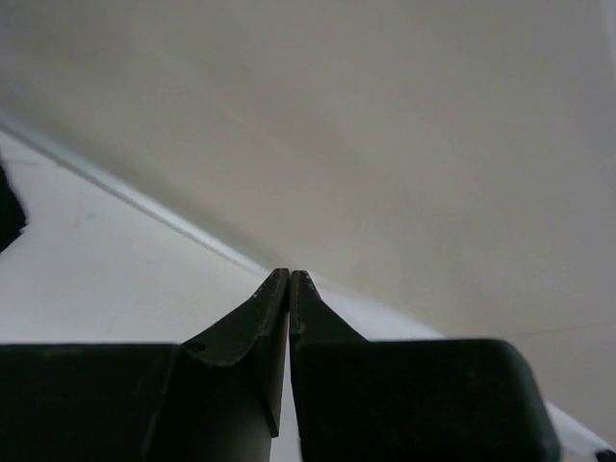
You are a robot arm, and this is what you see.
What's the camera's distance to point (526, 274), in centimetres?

63.0 centimetres.

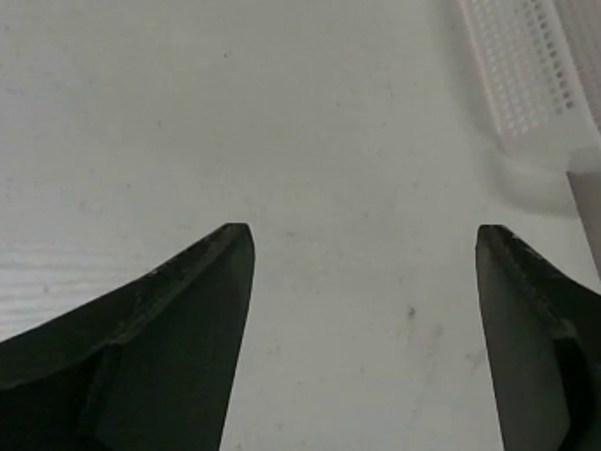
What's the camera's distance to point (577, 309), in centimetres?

9.1 centimetres.

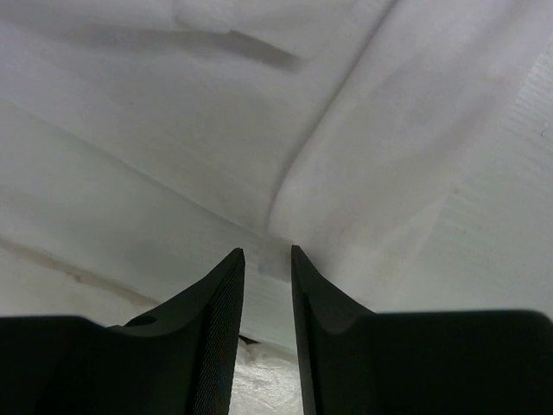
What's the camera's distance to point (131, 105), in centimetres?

13.9 centimetres.

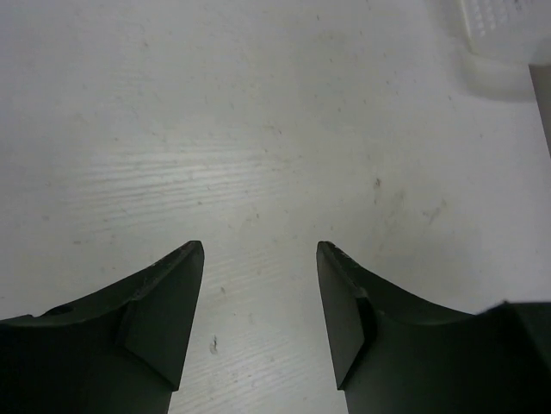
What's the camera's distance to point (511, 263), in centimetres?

40.6 centimetres.

